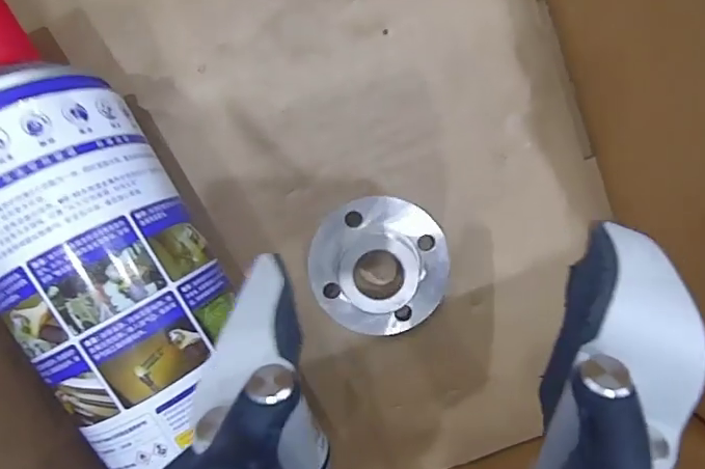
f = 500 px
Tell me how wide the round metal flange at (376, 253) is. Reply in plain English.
The width across the round metal flange at (376, 253) works out to 5.6 cm.
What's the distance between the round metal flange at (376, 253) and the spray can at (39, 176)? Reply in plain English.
The estimated distance from the spray can at (39, 176) to the round metal flange at (376, 253) is 11.1 cm.
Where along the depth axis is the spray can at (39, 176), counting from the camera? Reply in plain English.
Along the camera's viewing axis, the spray can at (39, 176) is 13.2 cm out.
